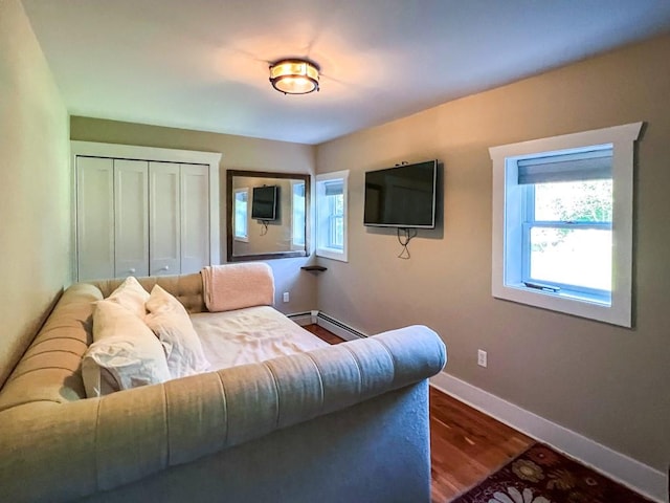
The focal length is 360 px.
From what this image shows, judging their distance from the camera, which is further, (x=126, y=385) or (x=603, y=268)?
(x=603, y=268)

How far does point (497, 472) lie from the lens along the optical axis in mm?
2055

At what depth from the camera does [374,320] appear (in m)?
3.93

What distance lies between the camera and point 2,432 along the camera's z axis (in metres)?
0.82

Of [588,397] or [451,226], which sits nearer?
[588,397]

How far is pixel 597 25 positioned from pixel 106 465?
8.37ft

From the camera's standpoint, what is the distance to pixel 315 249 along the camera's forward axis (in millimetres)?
4883

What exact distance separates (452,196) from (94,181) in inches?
132

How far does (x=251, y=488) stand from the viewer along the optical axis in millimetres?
1171

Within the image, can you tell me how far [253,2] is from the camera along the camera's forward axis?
153 centimetres

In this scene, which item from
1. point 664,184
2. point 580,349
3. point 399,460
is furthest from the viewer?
point 580,349

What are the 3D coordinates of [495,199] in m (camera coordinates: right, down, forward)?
(1.16, -0.37, 2.60)

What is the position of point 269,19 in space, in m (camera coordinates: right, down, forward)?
(-0.30, -1.07, 1.66)

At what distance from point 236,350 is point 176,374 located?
544 mm

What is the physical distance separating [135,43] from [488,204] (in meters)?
2.45

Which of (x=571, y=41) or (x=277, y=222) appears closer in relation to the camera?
(x=571, y=41)

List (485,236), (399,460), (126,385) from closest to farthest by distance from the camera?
1. (126,385)
2. (399,460)
3. (485,236)

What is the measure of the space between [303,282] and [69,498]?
3.95m

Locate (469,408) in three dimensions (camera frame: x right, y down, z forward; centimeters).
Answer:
(104, 122, 279)

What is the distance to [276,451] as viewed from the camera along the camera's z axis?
121 cm

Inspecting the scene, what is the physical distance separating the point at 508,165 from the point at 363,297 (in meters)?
2.11

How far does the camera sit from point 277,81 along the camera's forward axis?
7.30 feet

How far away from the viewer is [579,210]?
230 centimetres
